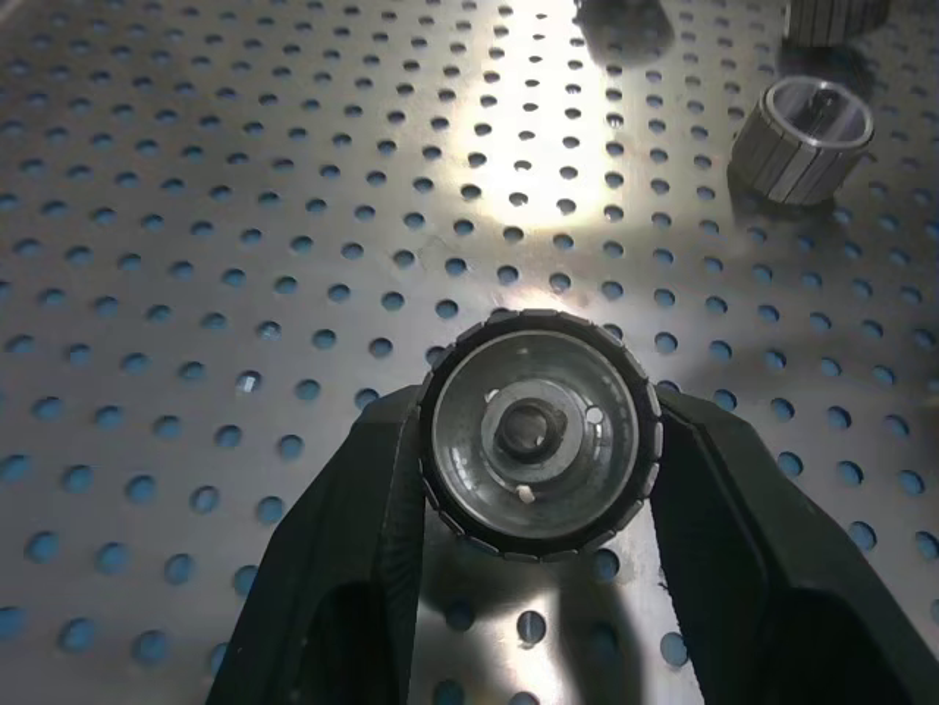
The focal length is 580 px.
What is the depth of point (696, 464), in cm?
8.1
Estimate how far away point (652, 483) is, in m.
0.091
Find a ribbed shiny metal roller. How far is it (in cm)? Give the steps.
Location: (807, 132)
Edges: (767, 197), (836, 84)
Size in the image = sqrt((836 - 767)**2 + (197 - 84)**2) = 132 px
True size ~ 4.1 cm
Distance from the camera = focal length * true size / size in the image = 580 * 4.1 / 132 = 18.0 cm
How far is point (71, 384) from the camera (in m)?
0.139
